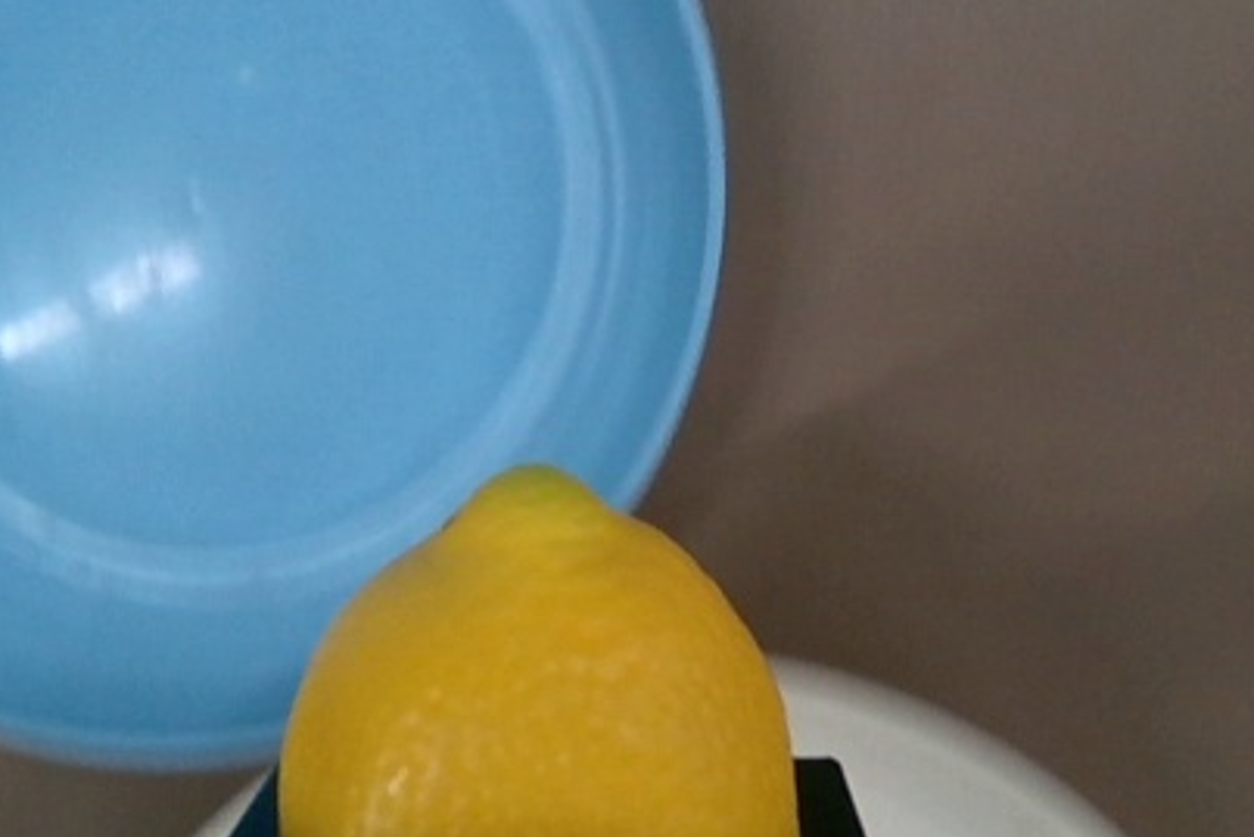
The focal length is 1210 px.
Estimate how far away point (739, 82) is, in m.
0.23
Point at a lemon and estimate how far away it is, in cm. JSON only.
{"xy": [536, 794], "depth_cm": 12.0}
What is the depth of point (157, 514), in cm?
22.4
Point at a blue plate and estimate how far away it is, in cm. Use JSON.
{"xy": [182, 150], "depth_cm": 22.0}
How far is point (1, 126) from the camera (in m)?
0.22
